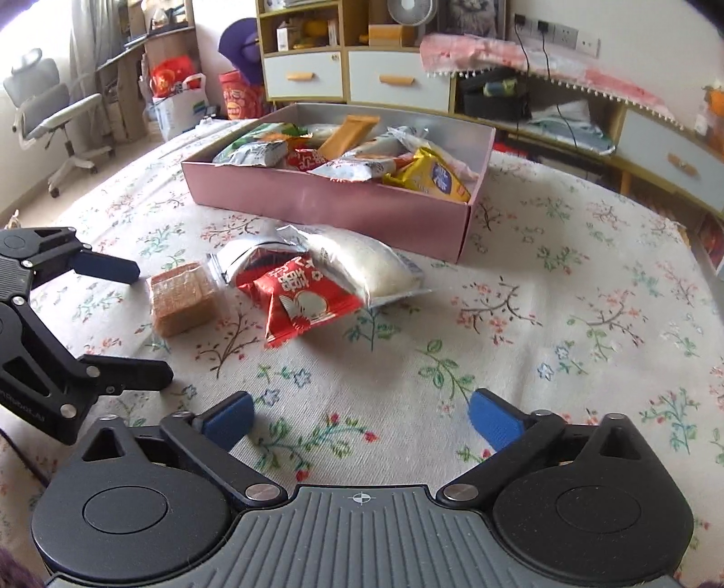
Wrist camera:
Question: What is the Euclidean distance between the spot at (292, 343) and the spot at (558, 107)?
A: 10.5 cm
B: 105.8 cm
C: 48.9 cm
D: 22.6 cm
Answer: B

Question: What is the Euclidean distance between the spot at (568, 546) and the spot at (379, 84)?
A: 443.8 cm
B: 232.7 cm
C: 122.1 cm
D: 64.0 cm
Answer: C

Question: What is the Euclidean distance between the spot at (569, 370) and the spot at (611, 171)?
A: 59.5 cm
B: 105.9 cm
C: 188.6 cm
D: 33.4 cm
Answer: B

Question: How far away does the spot at (379, 84) sit from the point where this was shot?
A: 49.4 cm
B: 95.3 cm
Answer: B

Question: Which one is closer up, the spot at (292, 343) or the spot at (568, 546)?
A: the spot at (292, 343)
B: the spot at (568, 546)
Answer: B

Question: Estimate the distance from the camera to the spot at (558, 107).
A: 20.9 cm
B: 75.2 cm
C: 11.0 cm
D: 39.7 cm
Answer: B

Question: Which has the lower depth value, the spot at (569, 370) or the spot at (611, 171)?
A: the spot at (611, 171)
B: the spot at (569, 370)
Answer: B

